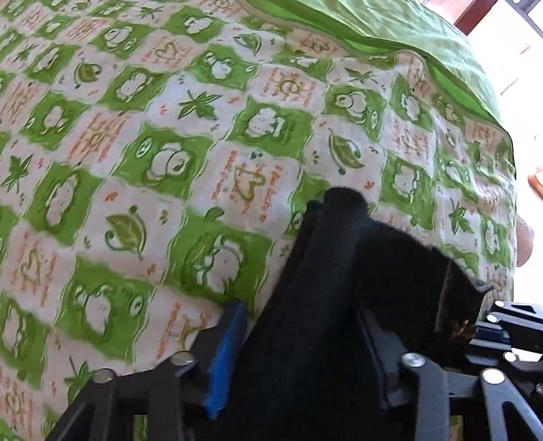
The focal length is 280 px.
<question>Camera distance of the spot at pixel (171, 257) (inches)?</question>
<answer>4.7 inches.</answer>
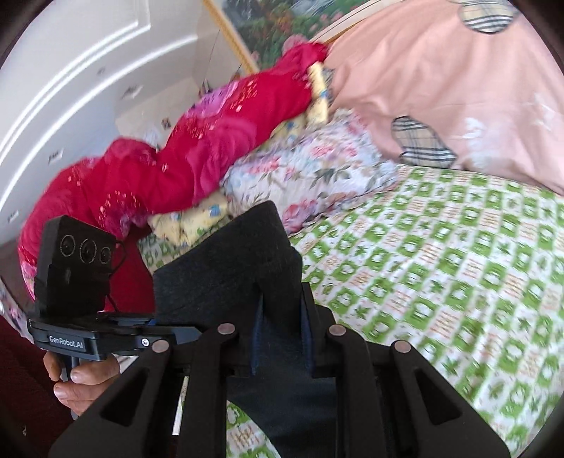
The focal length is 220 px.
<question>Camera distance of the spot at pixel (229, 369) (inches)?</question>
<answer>2.6 inches.</answer>
